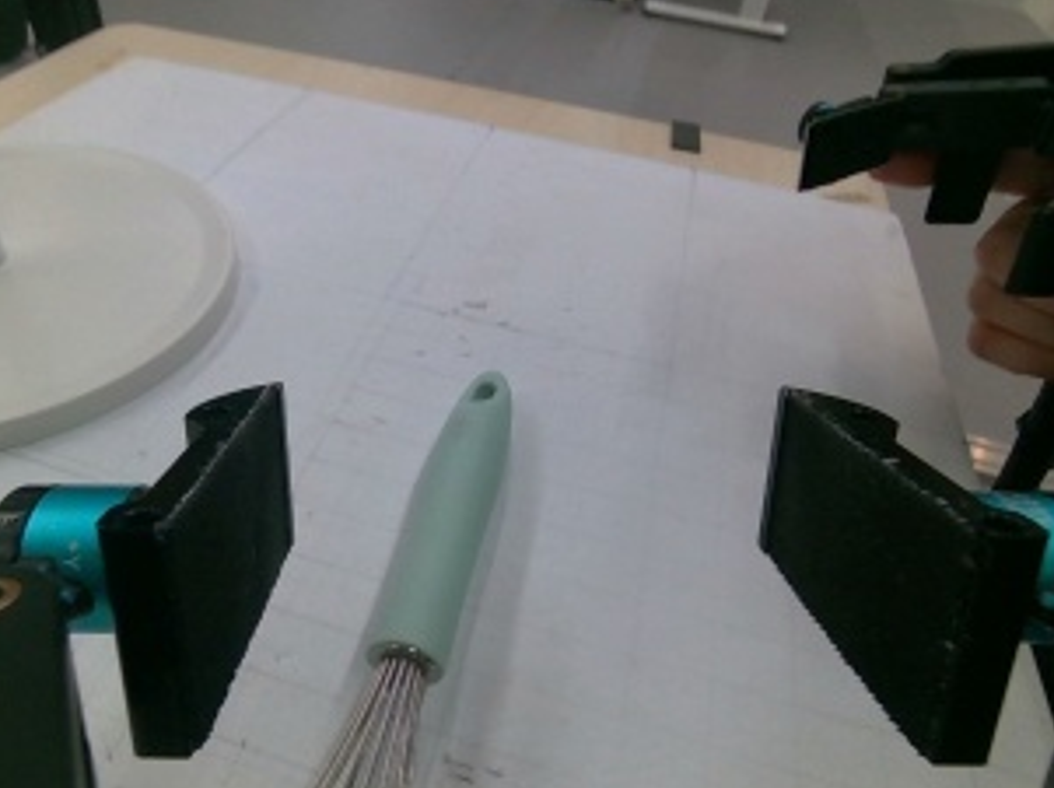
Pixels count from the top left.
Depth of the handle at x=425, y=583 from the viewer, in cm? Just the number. 20.8
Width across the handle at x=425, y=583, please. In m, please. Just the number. 0.025
